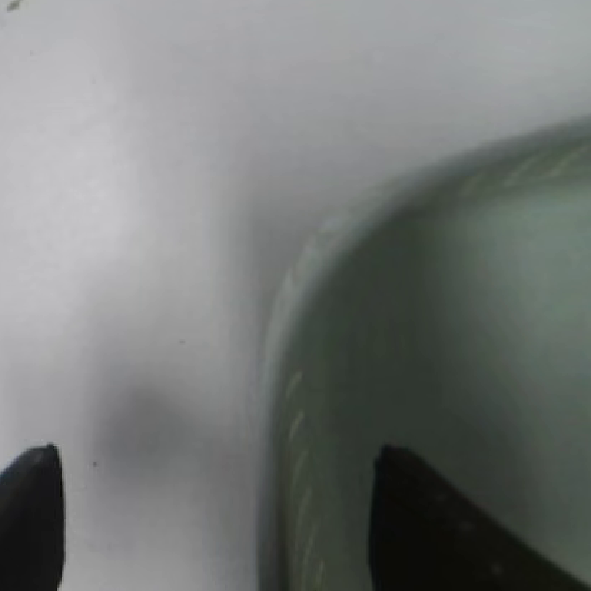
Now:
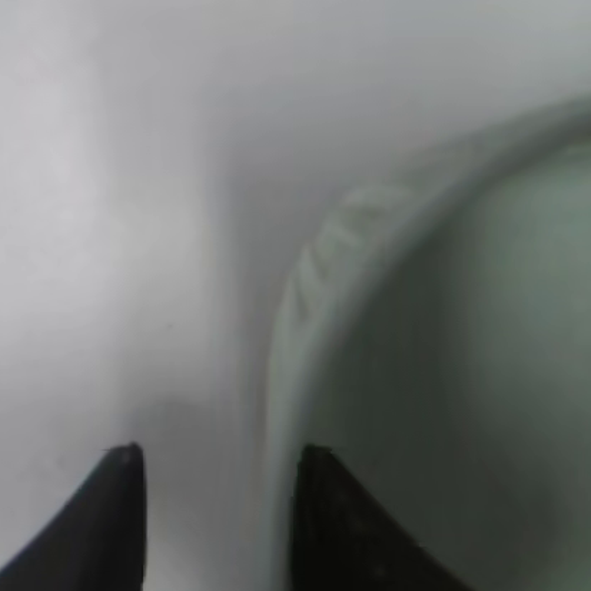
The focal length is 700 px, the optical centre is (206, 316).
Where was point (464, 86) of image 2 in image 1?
[422, 129]
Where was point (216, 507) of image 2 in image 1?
[223, 502]
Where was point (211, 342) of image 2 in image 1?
[213, 355]
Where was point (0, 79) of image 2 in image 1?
[29, 136]
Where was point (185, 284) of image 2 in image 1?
[189, 304]
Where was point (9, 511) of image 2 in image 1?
hidden
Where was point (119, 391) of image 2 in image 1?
[134, 400]
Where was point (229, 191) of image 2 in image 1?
[225, 223]
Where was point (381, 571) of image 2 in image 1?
on the gripper
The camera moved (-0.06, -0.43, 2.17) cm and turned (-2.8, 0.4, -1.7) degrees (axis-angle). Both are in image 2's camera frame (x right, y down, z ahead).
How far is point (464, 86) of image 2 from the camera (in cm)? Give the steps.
Same point in image 1: (422, 129)
Lens distortion: small
Without the rotation = (422, 129) rotated by (2.8, -0.4, 1.7) degrees = (426, 99)
Shift in x = 426 - 464 = -38 px
Pixels from centre = 426 - 206 = 220 px
Depth = (focal length * move right - pixels from centre * move ahead) / shift = (700 * (-0.06) - 220 * 2.17) / (-38) = (-42 - 477.4) / (-38) = -519.4 / (-38) = 13.7 cm
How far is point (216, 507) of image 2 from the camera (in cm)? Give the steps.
Same point in image 1: (223, 502)
Lens distortion: small
Without the rotation = (223, 502) rotated by (2.8, -0.4, 1.7) degrees = (213, 466)
Shift in y = 466 - 507 = -41 px
Pixels from centre = 466 - 316 = 150 px
Depth = (focal length * move down - pixels from centre * move ahead) / shift = (700 * (-0.43) - 150 * 2.17) / (-41) = (-301 - 325.5) / (-41) = -626.5 / (-41) = 15.3 cm
